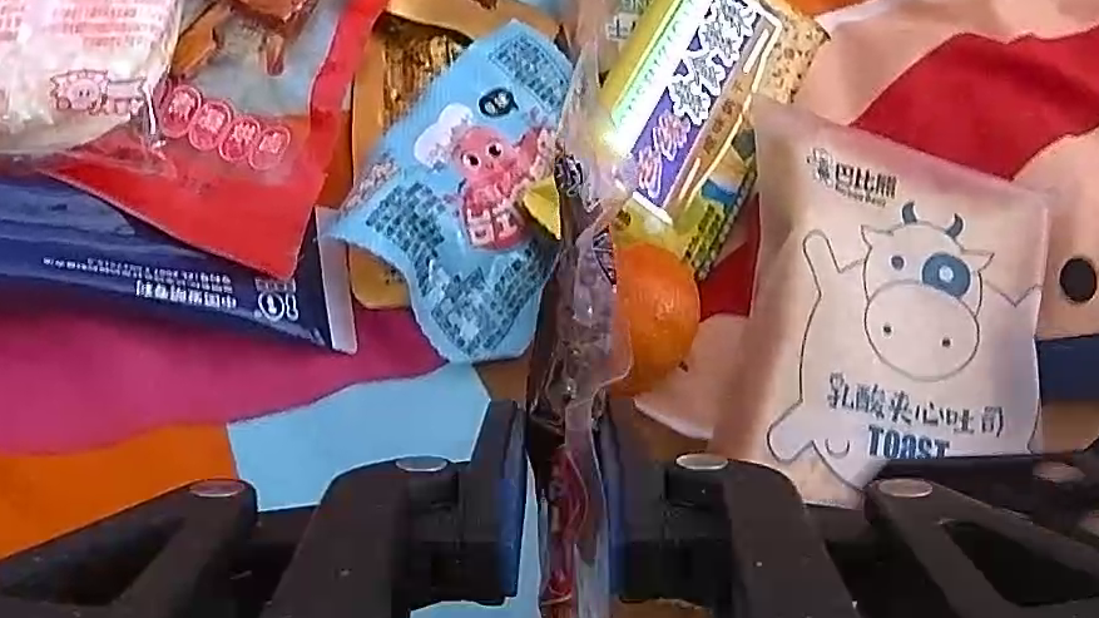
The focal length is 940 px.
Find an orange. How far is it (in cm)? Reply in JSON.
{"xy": [659, 315], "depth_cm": 21.3}
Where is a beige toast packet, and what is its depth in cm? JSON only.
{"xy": [897, 327], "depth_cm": 22.5}
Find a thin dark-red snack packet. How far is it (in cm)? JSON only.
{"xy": [574, 340], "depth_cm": 15.2}
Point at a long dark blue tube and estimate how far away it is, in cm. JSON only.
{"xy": [14, 240], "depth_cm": 18.5}
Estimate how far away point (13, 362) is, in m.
0.183
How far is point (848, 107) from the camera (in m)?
0.308
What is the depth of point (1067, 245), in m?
0.262
